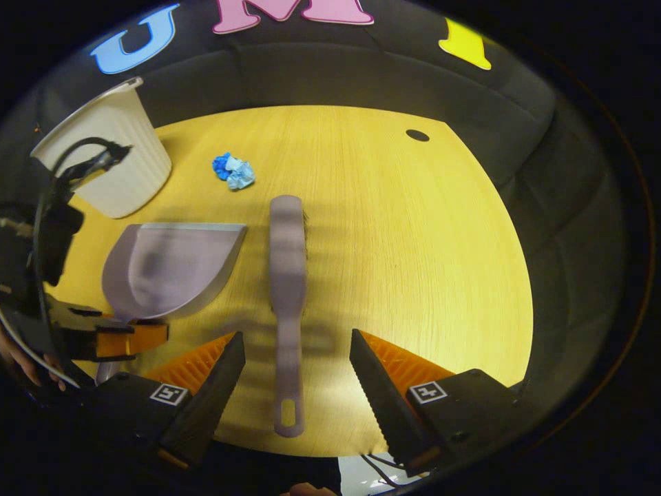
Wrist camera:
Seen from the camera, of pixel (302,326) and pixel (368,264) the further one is pixel (368,264).
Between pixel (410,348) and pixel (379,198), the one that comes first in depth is pixel (410,348).
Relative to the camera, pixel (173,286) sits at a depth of 8.5 inches.
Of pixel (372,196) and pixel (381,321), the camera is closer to pixel (381,321).
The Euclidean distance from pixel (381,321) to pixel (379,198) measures 7.4 inches.
